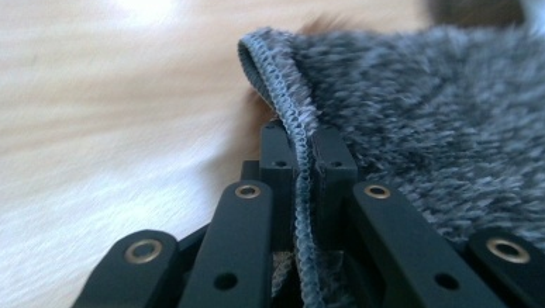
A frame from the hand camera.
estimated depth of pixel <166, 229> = 135 millimetres
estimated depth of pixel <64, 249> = 122 millimetres
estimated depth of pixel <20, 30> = 155 millimetres
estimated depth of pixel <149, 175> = 143 millimetres
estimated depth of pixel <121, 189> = 137 millimetres
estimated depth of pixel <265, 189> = 78 millimetres
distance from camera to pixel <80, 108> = 147 millimetres
